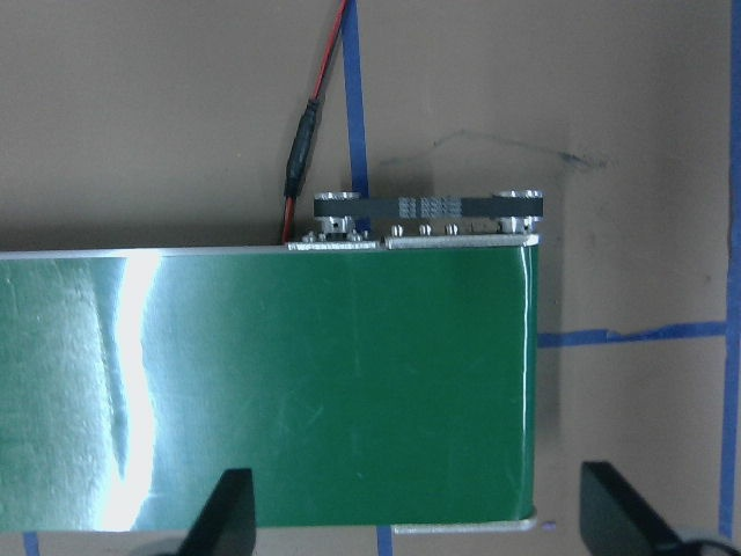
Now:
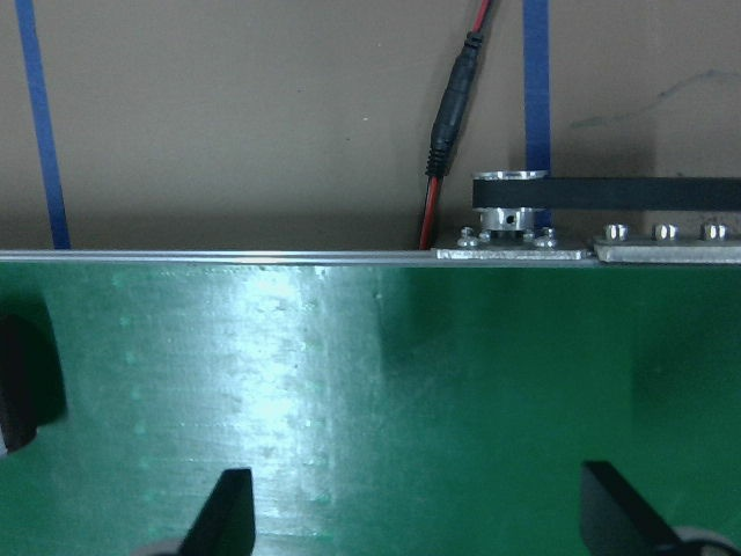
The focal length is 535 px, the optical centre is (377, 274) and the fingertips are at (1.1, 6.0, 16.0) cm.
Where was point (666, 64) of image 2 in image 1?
[436, 125]
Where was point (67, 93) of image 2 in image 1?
out of view
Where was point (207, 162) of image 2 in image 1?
[113, 185]
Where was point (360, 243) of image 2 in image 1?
[236, 244]
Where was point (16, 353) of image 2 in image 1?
out of view
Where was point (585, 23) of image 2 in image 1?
[385, 97]
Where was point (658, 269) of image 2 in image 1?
[418, 251]
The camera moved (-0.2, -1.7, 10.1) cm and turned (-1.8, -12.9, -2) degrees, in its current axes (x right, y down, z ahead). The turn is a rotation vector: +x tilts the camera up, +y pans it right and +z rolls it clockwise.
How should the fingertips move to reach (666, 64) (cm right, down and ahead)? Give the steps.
Match in image 1: (436, 125)
Lens distortion: small
Corrected for the turn = (436, 125) rotated by (1.8, 12.9, 2) degrees = (570, 103)
Parallax in x = 570 − 666 = -96 px
Pixels from centre = 570 − 377 = 193 px
Depth = (focal length × move right − pixels from centre × move ahead) / parallax = (535 × (-0.2) − 193 × 10.1) / (-96) = (-107 − 1949.3) / (-96) = -2056.3 / (-96) = 21.4 cm
Right of the camera = (x − centre x) × depth / focal length = (666 − 377) × 21.4 / 535 = 11.6 cm
Down from the camera = (y − centre y) × depth / focal length = (64 − 274) × 21.4 / 535 = -8.4 cm
From the fingertips = (right, down, depth) − fingertips = (11.6, -8.4, 21.4) − (1.1, 6.0, 16.0) = (10.5, -14.4, 5.4) cm
Is that point where the fingertips would close? no
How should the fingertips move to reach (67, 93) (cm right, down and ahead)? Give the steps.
Match in image 1: out of view, so can't triangulate
Depth by eye ≈ 26.8 cm
Right of the camera = (x − centre x) × depth / focal length = (67 − 377) × 26.8 / 535 = -15.5 cm
Down from the camera = (y − centre y) × depth / focal length = (93 − 274) × 26.8 / 535 = -9.1 cm
From the fingertips = (right, down, depth) − fingertips = (-15.5, -9.1, 26.8) − (1.1, 6.0, 16.0) = (-16.6, -15.1, 10.8) cm
Is that point where the fingertips would close? no
